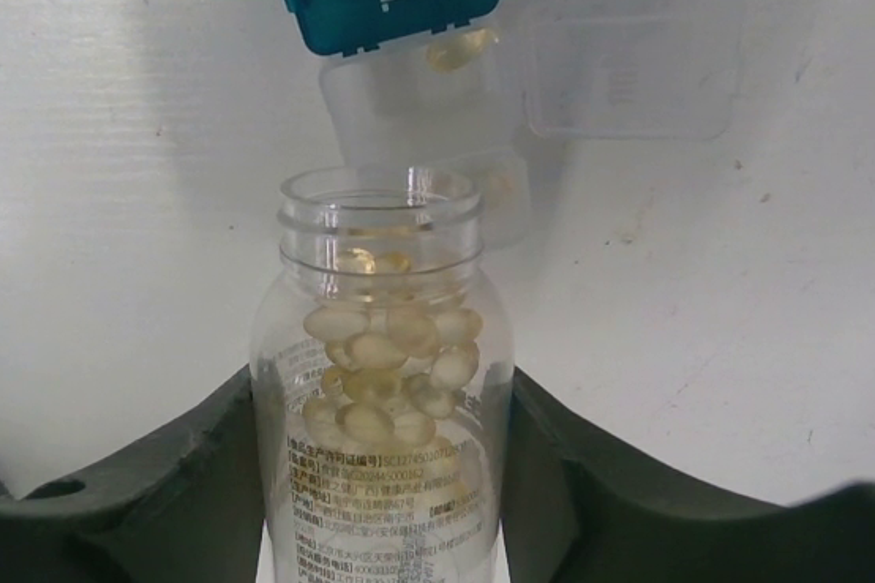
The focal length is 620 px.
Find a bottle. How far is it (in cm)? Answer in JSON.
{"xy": [383, 367], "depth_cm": 10.9}
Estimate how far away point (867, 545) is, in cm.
3.7
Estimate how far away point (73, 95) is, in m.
0.146
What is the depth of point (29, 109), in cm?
14.7
